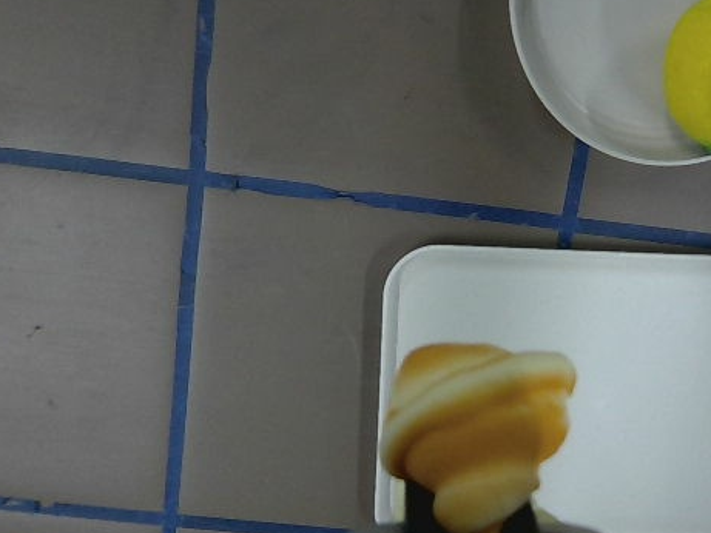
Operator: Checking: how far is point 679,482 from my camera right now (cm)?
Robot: Roughly 49.2 cm.
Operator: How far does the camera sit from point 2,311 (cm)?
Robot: Roughly 47.6 cm.
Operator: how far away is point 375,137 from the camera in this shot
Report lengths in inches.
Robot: Roughly 17.4 in.
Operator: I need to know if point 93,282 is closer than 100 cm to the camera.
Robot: Yep.
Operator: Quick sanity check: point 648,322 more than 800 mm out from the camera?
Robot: Nope.
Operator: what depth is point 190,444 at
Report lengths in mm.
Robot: Roughly 496 mm.
